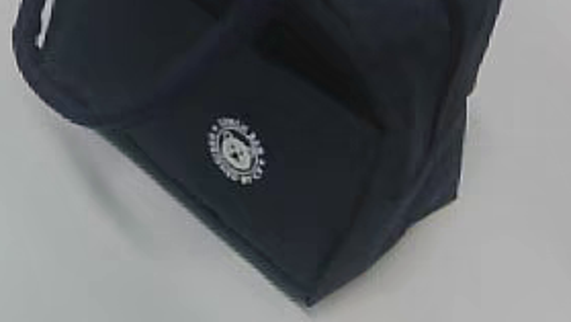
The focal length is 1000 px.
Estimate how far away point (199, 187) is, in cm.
49.4
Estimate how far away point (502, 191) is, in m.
0.543
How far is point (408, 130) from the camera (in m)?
0.409
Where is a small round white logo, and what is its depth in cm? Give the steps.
Position in the image: (236, 150)
Edge pixels: (213, 127), (261, 175)
Size in pixels = √((261 - 213)² + (175 - 127)²) = 68 px
Real size ≈ 3.1 cm
Distance from the camera = focal length × real size / size in pixels = 1000 × 3.1 / 68 = 45.6 cm
